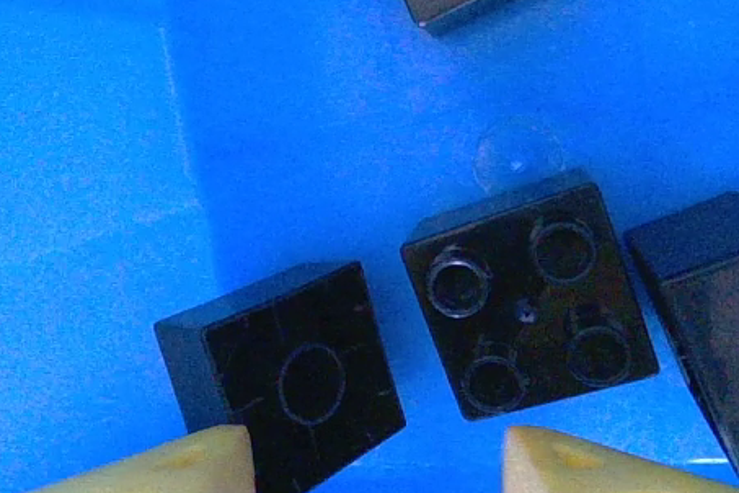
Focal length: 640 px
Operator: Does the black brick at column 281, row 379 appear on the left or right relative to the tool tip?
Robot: left
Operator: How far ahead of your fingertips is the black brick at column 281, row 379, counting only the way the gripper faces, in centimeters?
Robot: 1.2
